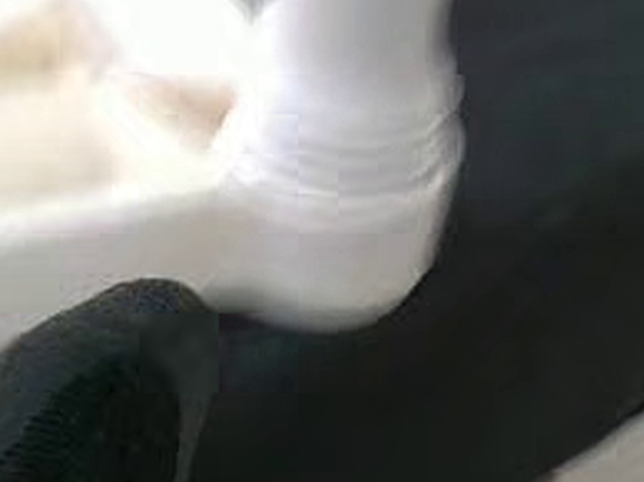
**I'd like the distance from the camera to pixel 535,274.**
32.2 cm or so.

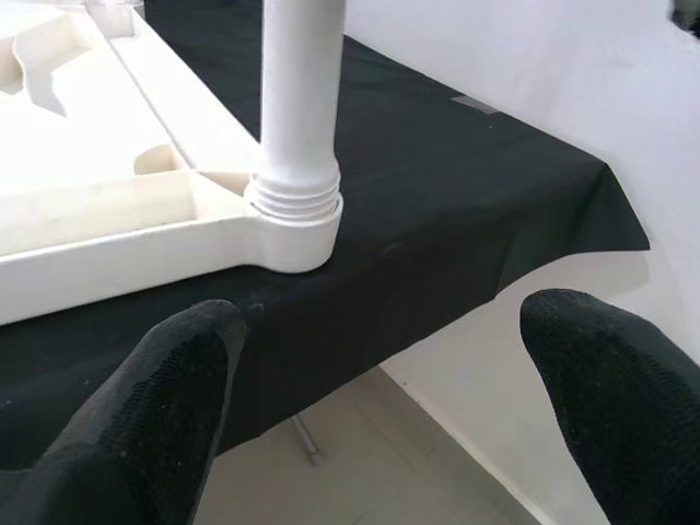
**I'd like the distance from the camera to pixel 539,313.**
9.5 cm or so.

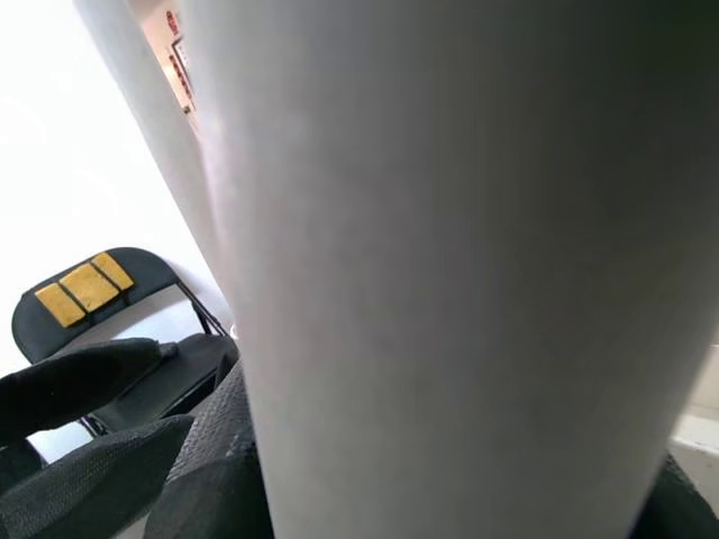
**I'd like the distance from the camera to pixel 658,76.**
3.8 cm or so.

